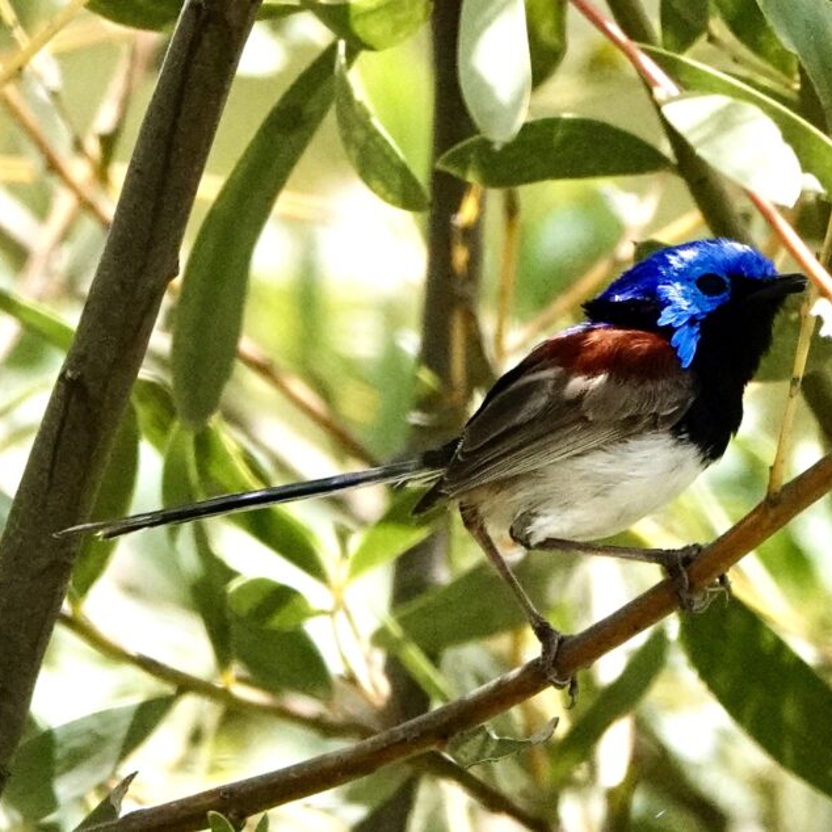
**Would a ruler show the bird as wider than 2 cm?
1: No
2: Yes**
2

**Please tell me how long the bird is.
1: 14 cm
2: 7 cm**
1

**How long is the green leaf at (239,243) at its longest point?
1: 11 cm
2: 6 cm**
2

**Ranking the green leaf at (239,243) and the bird by distance from the camera, which comes out farther?
1: the green leaf
2: the bird**
2

